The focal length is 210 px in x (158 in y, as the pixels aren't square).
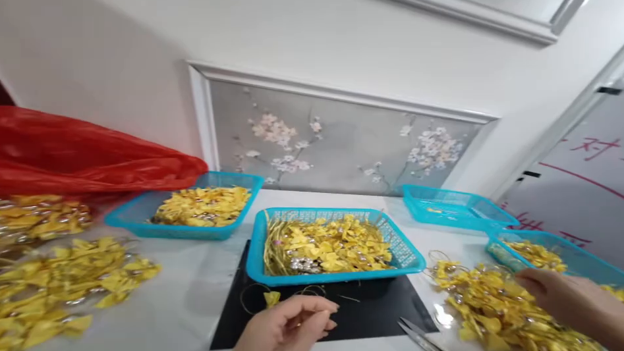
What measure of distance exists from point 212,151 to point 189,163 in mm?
69

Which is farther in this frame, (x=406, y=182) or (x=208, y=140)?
(x=406, y=182)

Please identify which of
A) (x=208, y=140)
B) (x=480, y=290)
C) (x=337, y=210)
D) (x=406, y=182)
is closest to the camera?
(x=480, y=290)

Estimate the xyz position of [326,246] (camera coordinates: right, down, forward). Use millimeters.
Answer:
(26, 174, 371)

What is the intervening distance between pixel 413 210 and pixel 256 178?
0.46 metres

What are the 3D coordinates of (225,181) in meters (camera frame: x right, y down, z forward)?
(-0.240, 0.023, 0.615)

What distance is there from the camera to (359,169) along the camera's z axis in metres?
0.63

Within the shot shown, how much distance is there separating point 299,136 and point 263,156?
4.90 inches

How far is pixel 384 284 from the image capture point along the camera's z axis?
1.115 feet

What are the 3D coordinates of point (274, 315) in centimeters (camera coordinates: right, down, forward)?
(-3.5, 17.2, 18.2)

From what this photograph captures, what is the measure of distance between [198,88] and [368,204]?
1.778ft

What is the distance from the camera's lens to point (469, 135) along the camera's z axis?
0.60 meters

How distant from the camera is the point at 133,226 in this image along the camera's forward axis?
396mm

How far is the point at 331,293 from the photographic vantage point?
33.5cm

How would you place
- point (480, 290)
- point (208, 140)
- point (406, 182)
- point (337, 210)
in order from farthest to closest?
point (406, 182) > point (208, 140) > point (337, 210) > point (480, 290)

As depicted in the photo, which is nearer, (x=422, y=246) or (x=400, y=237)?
(x=400, y=237)

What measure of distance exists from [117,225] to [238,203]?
20.9 cm

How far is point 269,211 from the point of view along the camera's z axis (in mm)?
432

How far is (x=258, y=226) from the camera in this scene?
0.38 m

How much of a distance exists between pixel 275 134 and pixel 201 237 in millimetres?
354

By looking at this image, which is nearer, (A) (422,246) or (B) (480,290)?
(B) (480,290)

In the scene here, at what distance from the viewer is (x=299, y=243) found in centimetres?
38.4

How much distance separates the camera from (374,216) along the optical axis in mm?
460
